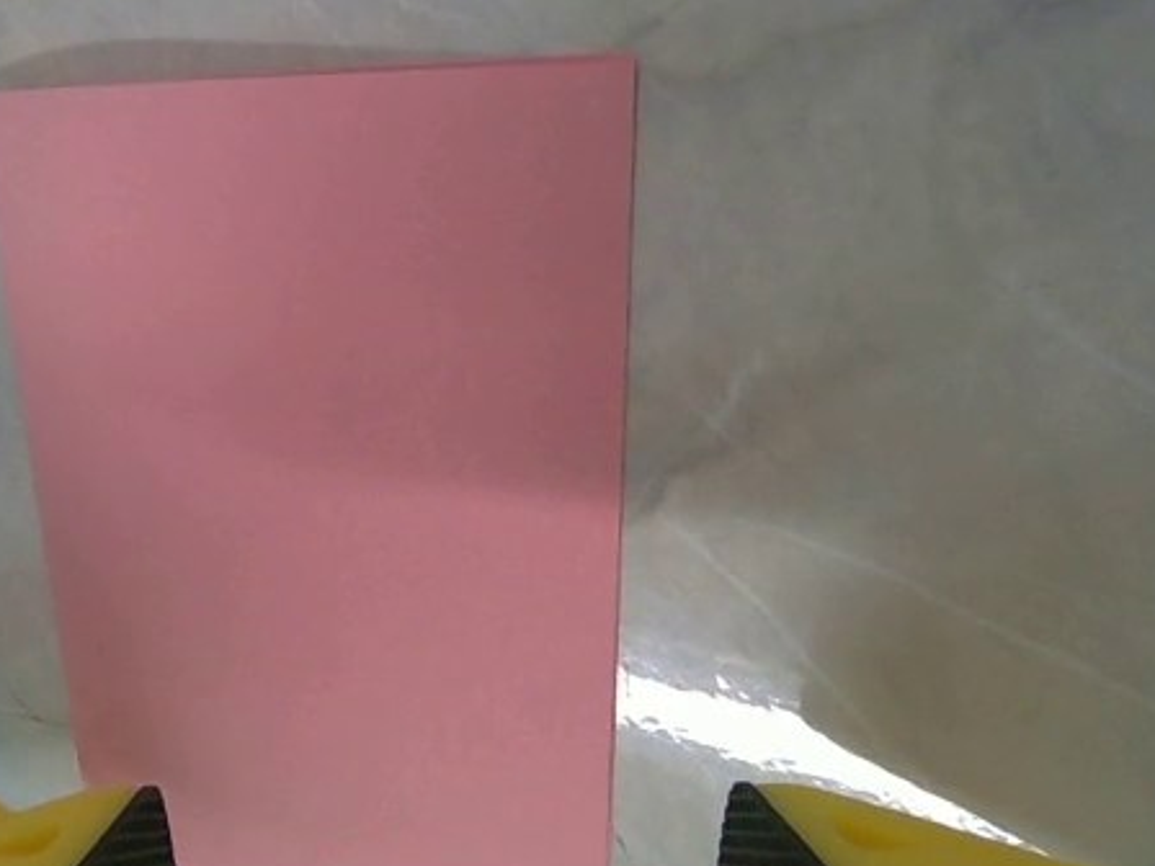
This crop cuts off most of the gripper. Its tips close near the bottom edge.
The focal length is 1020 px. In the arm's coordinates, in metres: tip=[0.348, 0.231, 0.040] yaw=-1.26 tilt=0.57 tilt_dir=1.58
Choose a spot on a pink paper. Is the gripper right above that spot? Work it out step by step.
Pink paper: pixel (318, 307)
Going straight down, the gripper lands at: (573, 696)
Error right in the picture ~ -0.034 m
Error up in the picture ~ 0.042 m
Picture right, in the arm's axes = (cos(yaw), sin(yaw)) = (cos(-1.26), sin(-1.26)) = (0.306, -0.952)
Picture up, in the arm's axes = (-sin(yaw), cos(yaw)) = (0.952, 0.306)
Move = error right * picture right + error up * picture up = -0.034 * (0.306, -0.952) + 0.042 * (0.952, 0.306) = (0.030, 0.045) m
New position = tip + move = (0.348, 0.231) + (0.030, 0.045) = (0.378, 0.276) m
Distance to move = sqrt(0.030**2 + 0.045**2) = 0.054 m
Lined up (within 0.02 m)? 0.054 >= 0.02, so no
